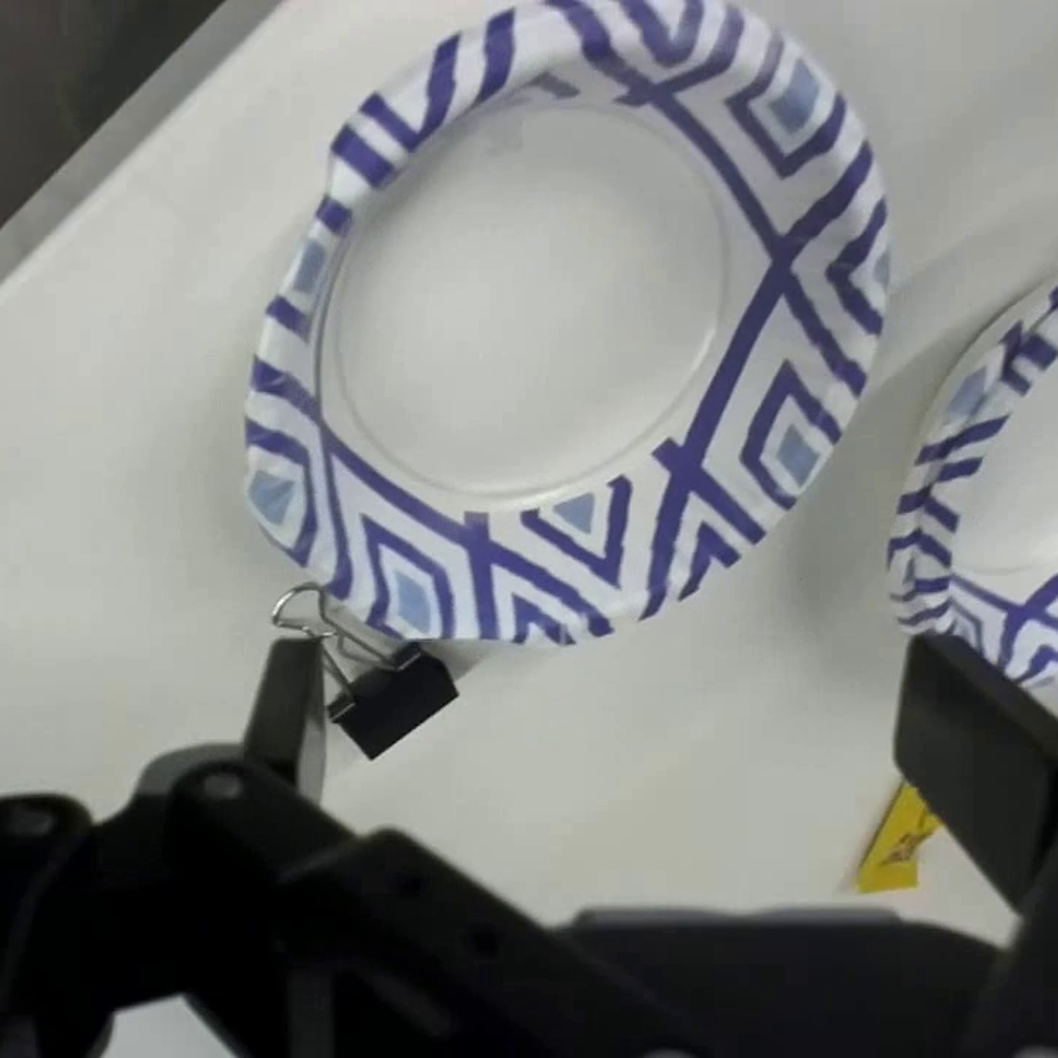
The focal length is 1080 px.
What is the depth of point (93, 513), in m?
0.257
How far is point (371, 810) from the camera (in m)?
0.338
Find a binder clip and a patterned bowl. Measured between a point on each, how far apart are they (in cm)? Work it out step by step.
Binder clip: at (398, 692), depth ≈ 29.9 cm
Patterned bowl: at (567, 340), depth ≈ 26.6 cm
Difference across the image ≈ 10.1 cm
Depth difference = 29.9 − 26.6 = 3.3 cm
Distance = √(difference across the image² + depth difference²) = √(10.1² + 3.3²) = 10.6 cm
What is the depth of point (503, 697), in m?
0.328
